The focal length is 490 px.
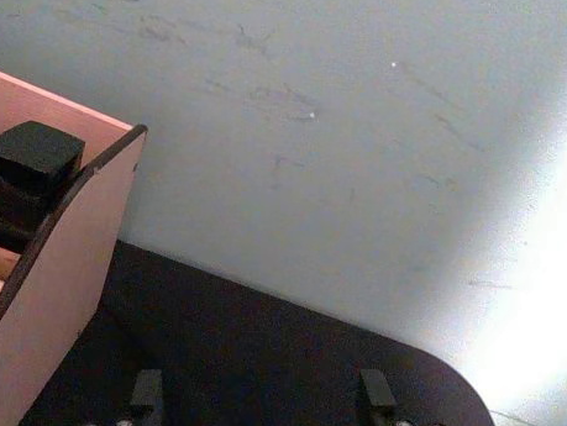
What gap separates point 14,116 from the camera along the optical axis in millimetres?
256

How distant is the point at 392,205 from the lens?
384mm

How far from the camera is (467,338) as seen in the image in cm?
44.3

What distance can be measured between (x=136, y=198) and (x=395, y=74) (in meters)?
0.215

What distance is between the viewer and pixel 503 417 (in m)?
0.488

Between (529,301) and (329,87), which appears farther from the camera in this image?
(529,301)

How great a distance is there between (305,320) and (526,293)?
185 mm

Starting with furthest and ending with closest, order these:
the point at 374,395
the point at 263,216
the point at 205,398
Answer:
the point at 263,216 > the point at 205,398 > the point at 374,395

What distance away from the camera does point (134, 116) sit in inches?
13.94

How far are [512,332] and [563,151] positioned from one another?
6.57 inches

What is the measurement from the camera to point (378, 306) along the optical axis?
42.8 centimetres

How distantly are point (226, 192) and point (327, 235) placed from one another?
8.9 centimetres

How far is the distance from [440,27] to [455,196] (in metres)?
0.123

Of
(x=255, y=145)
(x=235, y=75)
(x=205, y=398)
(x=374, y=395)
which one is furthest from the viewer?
(x=255, y=145)

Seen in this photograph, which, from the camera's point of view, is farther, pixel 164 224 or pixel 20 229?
pixel 164 224

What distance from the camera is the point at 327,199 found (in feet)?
1.253

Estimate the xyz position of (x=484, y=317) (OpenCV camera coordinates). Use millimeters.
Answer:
(172, 91, 431)

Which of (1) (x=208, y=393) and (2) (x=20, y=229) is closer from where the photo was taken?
(2) (x=20, y=229)

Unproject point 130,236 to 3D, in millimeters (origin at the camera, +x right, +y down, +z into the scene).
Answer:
(-130, 20, 401)

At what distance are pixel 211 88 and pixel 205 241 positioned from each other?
12.7 cm

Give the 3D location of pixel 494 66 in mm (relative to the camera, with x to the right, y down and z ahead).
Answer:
(138, -96, 336)

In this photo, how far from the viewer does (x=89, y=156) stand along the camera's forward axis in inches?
10.28

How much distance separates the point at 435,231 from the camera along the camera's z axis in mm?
394
